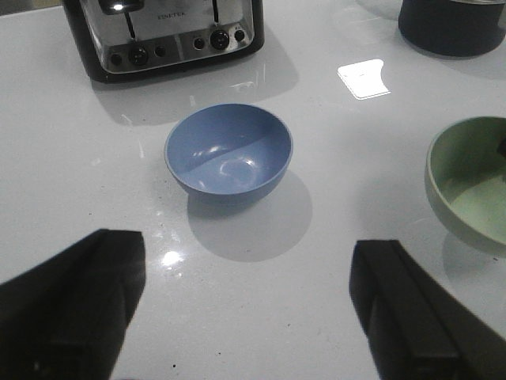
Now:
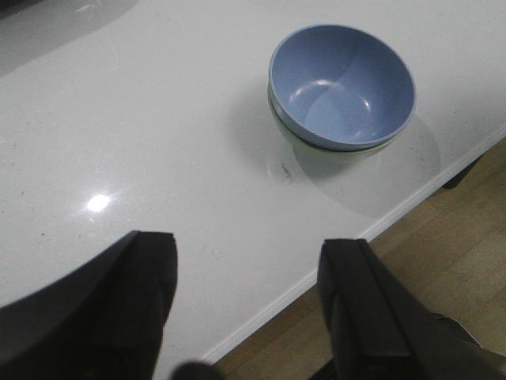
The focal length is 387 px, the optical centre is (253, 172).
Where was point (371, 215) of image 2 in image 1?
out of view
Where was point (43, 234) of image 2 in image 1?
[171, 269]
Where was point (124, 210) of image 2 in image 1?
[249, 269]
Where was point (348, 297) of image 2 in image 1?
on the gripper
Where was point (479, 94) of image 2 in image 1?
out of view
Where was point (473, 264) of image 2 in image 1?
out of view
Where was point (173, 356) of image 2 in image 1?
out of view
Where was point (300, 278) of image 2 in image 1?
out of view
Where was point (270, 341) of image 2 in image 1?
out of view
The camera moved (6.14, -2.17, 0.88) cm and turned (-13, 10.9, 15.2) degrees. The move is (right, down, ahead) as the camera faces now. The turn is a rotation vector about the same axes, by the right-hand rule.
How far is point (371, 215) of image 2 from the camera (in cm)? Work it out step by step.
Same point in image 1: out of view, so can't triangulate
Depth by eye ~ 36.5 cm
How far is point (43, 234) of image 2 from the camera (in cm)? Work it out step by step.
Same point in image 1: (171, 269)
Lens distortion: small
Without the rotation = (171, 269) rotated by (13, -10.9, -15.2) degrees = (113, 211)
Parallax in x = 113 - 43 = 70 px
Pixels from centre = 113 - 253 = -140 px
Depth = (focal length * move right - pixels from centre * move ahead) / parallax = (387 * 6.14 - (-140) * 0.88) / 70 = (2376.18 - (-123.2)) / 70 = 2499.38 / 70 = 35.7 cm
